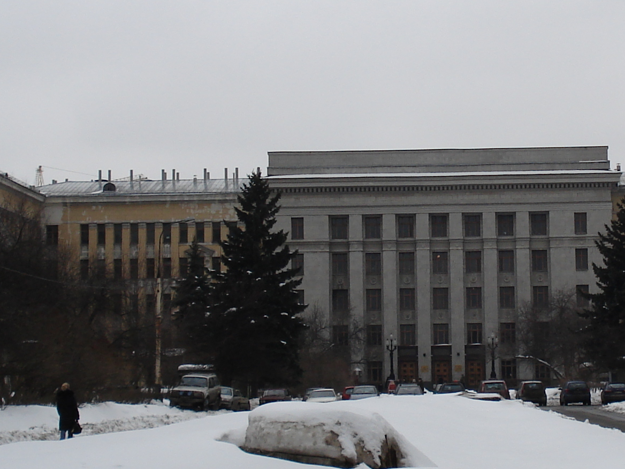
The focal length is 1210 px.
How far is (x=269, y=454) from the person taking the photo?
12453 millimetres

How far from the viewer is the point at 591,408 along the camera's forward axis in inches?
2254

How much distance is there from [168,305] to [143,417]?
119 feet

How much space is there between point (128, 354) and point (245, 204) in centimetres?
1638

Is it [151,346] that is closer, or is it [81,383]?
[81,383]

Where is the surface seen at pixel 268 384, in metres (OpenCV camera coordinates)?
(-2.53, 9.03, 73.99)

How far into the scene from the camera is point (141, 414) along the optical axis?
46556 millimetres

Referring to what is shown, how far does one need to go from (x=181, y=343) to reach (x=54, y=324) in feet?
108

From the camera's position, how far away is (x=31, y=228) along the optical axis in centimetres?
6557

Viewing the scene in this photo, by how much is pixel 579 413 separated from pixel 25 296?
22573 mm

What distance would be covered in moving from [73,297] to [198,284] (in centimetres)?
2256

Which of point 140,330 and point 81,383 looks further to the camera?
point 140,330

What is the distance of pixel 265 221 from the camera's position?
78.5 metres

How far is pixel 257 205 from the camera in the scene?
78.0m

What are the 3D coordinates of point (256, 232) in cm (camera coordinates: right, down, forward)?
(-344, -17, 7671)

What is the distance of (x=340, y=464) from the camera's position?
11.9m

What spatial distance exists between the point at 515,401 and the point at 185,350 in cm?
2616

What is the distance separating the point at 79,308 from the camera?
58.2 m

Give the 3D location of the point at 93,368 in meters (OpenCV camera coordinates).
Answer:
(-8.47, 5.22, 49.05)

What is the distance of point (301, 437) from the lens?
12.3 metres
